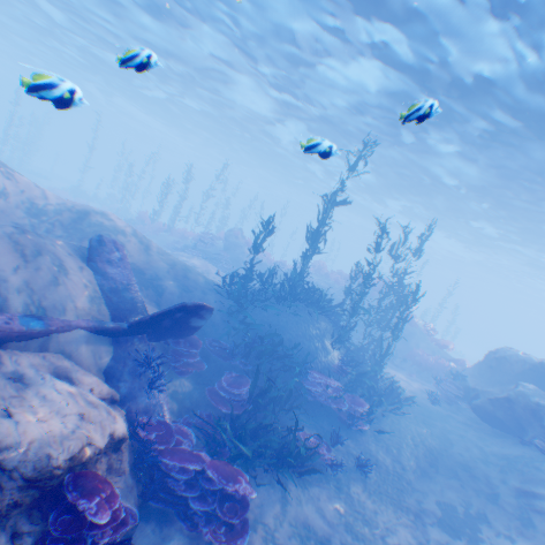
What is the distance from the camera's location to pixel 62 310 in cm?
713

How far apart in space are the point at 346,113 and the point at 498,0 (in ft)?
40.6

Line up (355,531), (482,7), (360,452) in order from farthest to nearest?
(482,7) > (360,452) > (355,531)

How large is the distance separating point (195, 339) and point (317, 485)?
4783mm

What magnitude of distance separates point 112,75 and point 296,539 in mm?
43827

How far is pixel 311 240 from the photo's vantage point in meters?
13.8

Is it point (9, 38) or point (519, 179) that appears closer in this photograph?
point (519, 179)

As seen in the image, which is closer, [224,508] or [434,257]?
[224,508]

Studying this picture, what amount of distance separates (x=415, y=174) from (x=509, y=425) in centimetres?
1987

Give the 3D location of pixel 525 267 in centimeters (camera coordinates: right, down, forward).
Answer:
(2995, -47, 4211)

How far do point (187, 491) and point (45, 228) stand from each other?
827 centimetres

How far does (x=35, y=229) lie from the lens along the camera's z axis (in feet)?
34.7

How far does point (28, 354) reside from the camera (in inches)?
253

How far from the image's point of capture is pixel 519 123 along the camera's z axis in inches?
616

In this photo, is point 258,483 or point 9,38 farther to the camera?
point 9,38

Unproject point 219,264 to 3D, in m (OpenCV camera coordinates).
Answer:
(-3.28, -0.45, 23.39)

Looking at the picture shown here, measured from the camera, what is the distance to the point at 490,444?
11941mm

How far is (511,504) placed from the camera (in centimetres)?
938

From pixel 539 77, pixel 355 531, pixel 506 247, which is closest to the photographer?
pixel 355 531

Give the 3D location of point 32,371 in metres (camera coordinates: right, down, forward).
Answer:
(-3.75, 1.57, 5.92)

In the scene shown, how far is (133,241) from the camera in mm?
12113

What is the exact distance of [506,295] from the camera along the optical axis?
76.1m

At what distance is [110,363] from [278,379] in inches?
194
